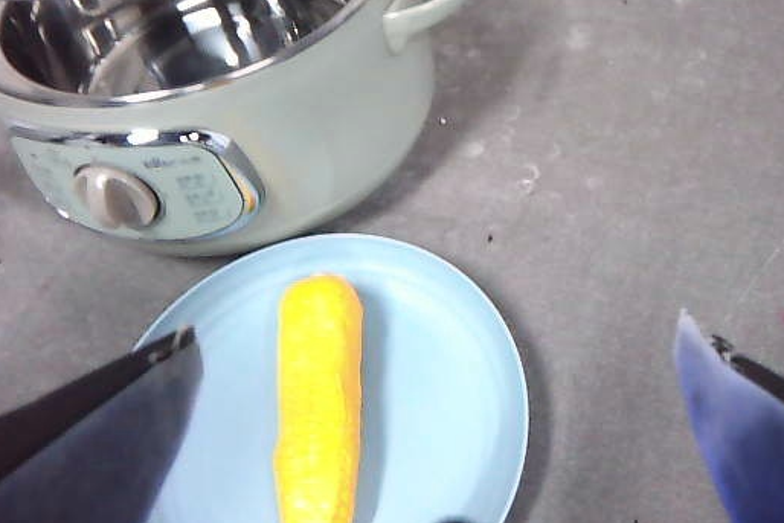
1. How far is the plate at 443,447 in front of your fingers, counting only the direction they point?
Approximately 0.143 m.
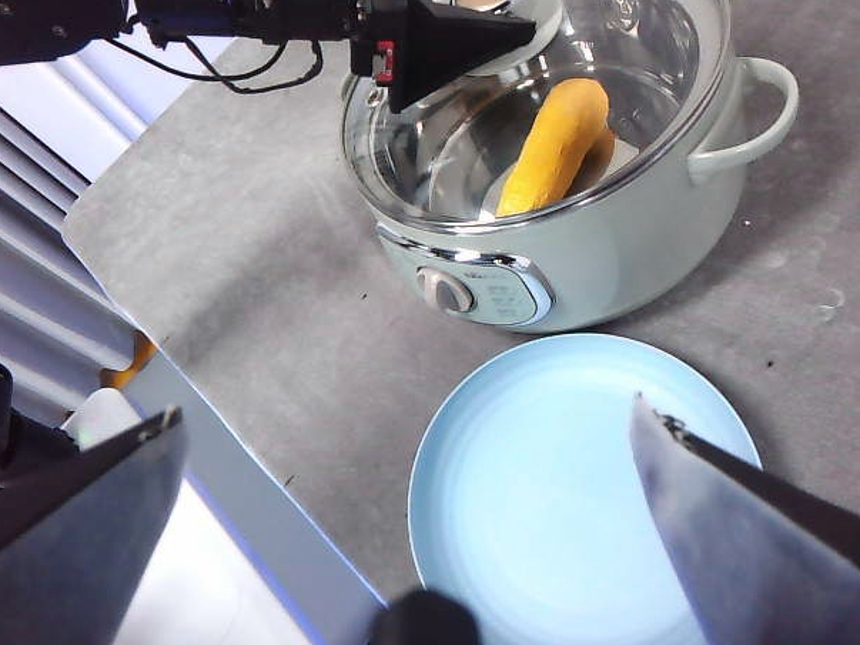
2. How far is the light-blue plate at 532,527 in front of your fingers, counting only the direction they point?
Approximately 0.191 m.
